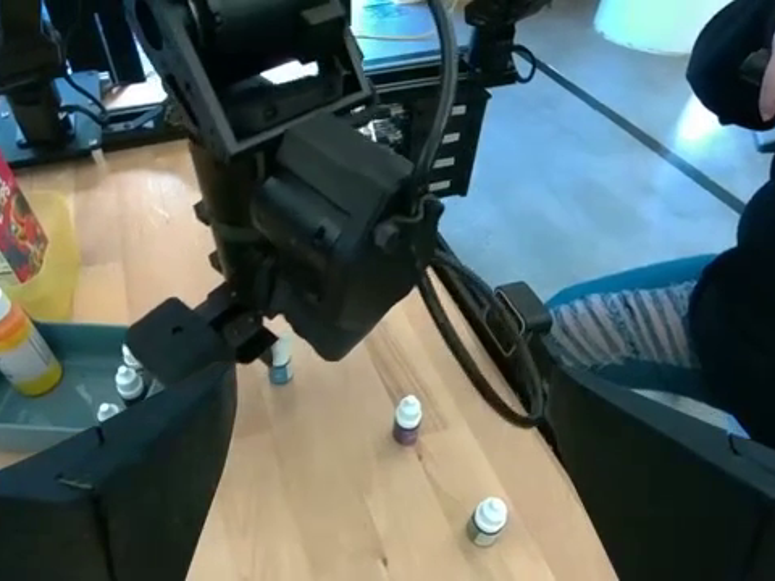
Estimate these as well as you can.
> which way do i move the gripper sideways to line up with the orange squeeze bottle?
Left.
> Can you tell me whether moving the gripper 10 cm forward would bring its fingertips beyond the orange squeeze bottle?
No.
